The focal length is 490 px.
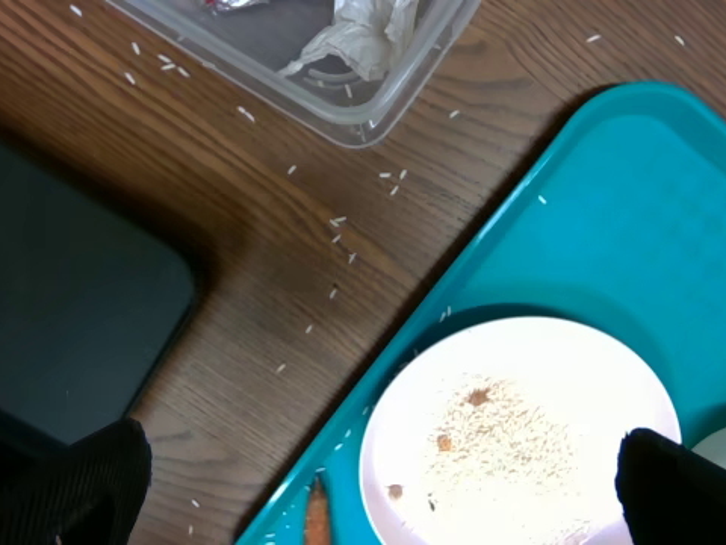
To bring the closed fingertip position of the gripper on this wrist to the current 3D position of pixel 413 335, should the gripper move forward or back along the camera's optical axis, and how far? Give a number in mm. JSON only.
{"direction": "forward", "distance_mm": 185}

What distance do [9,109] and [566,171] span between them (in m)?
0.303

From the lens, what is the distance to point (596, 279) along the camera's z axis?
276 millimetres

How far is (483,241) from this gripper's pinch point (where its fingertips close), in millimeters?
186

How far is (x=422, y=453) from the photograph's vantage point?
11.54 inches

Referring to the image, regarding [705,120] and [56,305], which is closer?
[705,120]

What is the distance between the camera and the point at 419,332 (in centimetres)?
28.1

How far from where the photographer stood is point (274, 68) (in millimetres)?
260

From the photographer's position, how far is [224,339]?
0.293m

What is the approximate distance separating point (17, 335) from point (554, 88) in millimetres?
333

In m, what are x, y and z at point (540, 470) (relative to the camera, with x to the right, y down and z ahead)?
(0.108, 0.120, 0.292)

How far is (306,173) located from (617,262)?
18.3 centimetres

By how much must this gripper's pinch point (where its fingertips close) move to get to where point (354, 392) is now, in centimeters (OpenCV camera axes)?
(-0.8, 3.5, 18.6)

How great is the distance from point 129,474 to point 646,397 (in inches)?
10.84

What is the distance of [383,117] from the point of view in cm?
26.4

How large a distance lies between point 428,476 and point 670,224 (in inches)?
8.01

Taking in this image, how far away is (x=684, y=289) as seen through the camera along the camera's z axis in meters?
0.275

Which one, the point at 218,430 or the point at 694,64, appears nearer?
the point at 694,64

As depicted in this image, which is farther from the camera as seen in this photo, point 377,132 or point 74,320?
point 74,320

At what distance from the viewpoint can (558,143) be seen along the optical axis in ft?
0.816

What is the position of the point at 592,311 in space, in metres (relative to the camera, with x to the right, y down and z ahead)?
(0.134, 0.022, 0.280)

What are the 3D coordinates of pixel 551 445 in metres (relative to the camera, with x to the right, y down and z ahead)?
(0.113, 0.104, 0.289)

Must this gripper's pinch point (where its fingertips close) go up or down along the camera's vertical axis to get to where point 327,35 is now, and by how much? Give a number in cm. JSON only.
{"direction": "up", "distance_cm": 14.3}

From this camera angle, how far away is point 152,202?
0.911ft

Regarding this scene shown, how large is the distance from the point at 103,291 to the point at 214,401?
0.090 m
